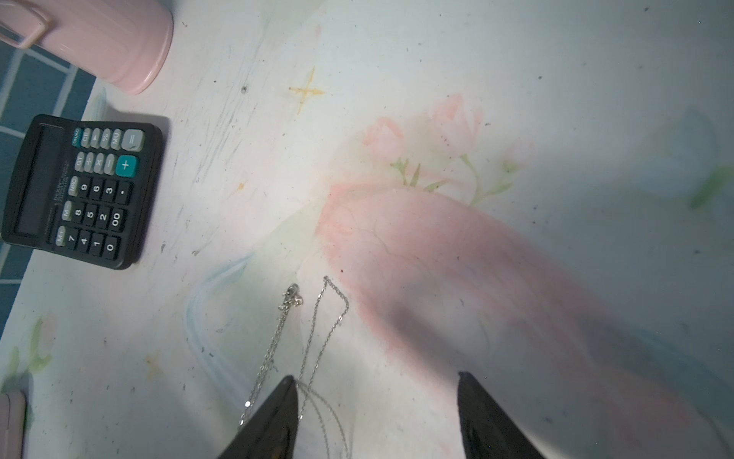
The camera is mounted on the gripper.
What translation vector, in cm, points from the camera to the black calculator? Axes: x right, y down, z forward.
(-25.6, -5.4, 23.1)
